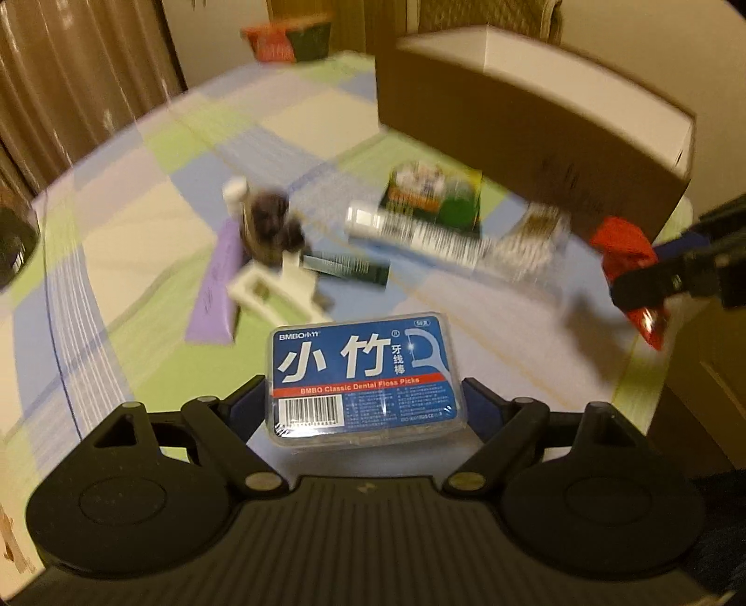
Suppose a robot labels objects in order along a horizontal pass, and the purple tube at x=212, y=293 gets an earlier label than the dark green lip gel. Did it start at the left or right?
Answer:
left
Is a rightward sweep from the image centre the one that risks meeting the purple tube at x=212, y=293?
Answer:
no
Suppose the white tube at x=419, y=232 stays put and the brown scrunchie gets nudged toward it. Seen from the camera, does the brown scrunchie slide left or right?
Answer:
right
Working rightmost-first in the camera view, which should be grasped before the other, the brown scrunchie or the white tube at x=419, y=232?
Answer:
the white tube
